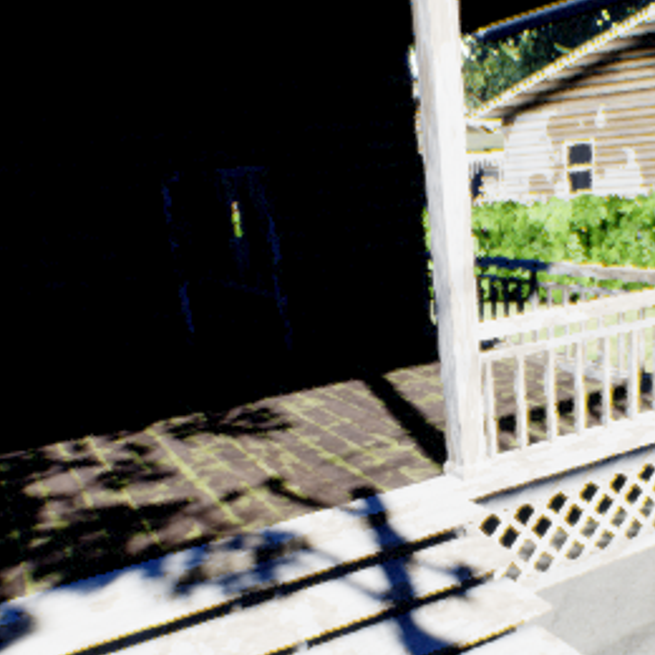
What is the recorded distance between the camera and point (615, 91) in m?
23.6

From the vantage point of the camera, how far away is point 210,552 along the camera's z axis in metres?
4.62

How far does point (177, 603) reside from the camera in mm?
4261

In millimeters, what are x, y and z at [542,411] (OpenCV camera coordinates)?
(1886, 751, 6777)

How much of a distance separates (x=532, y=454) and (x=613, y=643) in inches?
55.1

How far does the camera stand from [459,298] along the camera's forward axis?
5072 millimetres

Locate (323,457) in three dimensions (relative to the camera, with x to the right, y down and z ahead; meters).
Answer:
(-0.01, 1.05, 6.30)

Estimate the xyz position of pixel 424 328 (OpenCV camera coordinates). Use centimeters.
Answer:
(134, 7, 1075)

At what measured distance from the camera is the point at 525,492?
5561mm

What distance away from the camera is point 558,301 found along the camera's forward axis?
57.2 feet

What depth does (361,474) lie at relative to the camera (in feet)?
19.0

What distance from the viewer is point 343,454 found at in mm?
6304

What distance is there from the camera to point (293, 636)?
4128mm

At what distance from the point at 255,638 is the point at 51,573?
1409 mm

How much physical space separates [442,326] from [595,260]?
12.5 metres
